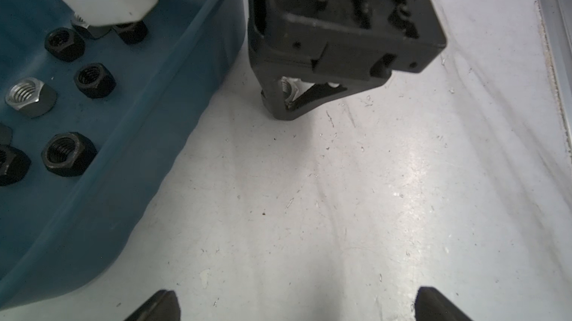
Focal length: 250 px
If I'm looking through this camera, how far away is the dark teal storage box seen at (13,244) in inches? Round it.
=> About 6 in from the camera.
What move in the plane normal to the approach direction makes the tool tip face the black nut seen at (71,152) head-on in inches? Round it.
=> 5 in left and 1 in up in the gripper frame.
Robot self-check: advance 1.7 in in gripper direction; still short of the black nut seen at (71,152)? (Y/N)
=> Y
Work out how much the end effector should move sideways and vertically to point at the silver nut seen at (30,95). Measure in inches. Round it.
=> That's 7 in left and 2 in up.
Check whether the dark teal storage box lies right of the TCP. (Y/N)
=> N
